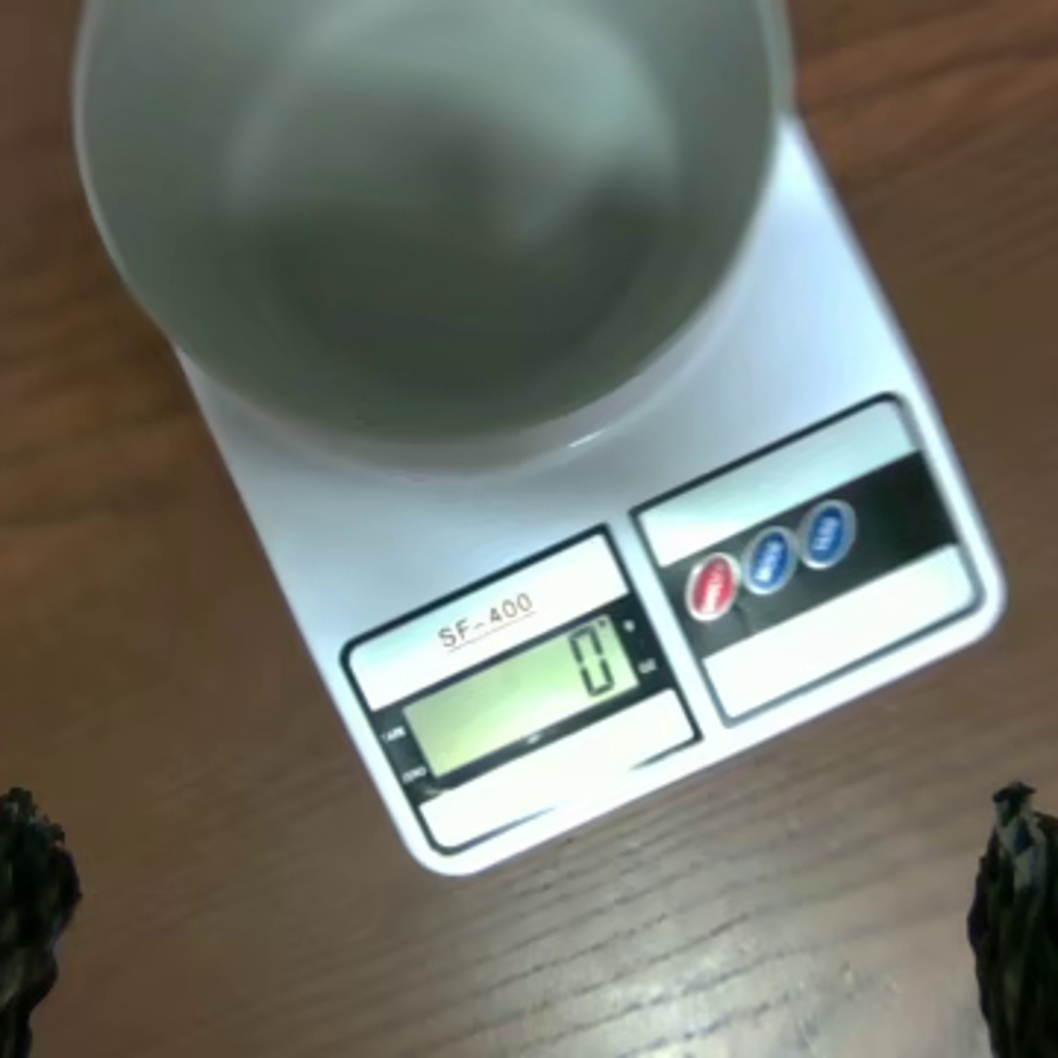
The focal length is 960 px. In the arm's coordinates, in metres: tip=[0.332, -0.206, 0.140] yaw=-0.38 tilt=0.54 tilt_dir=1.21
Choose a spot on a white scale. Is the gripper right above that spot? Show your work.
White scale: pixel (589, 615)
Where the gripper would land: (528, 725)
Error right in the picture ~ 0.014 m
Error up in the picture ~ 0.025 m
Picture right, in the arm's axes = (cos(yaw), sin(yaw)) = (cos(-0.38), sin(-0.38)) = (0.929, -0.371)
Picture up, in the arm's axes = (-sin(yaw), cos(yaw)) = (0.371, 0.929)
Move = error right * picture right + error up * picture up = 0.014 * (0.929, -0.371) + 0.025 * (0.371, 0.929) = (0.022, 0.018) m
Target = tip + move = (0.332, -0.206) + (0.022, 0.018) = (0.354, -0.188) m
Length of the move = sqrt(0.022**2 + 0.018**2) = 0.028 m
Lined up (within 0.02 m)? 0.028 >= 0.02, so no
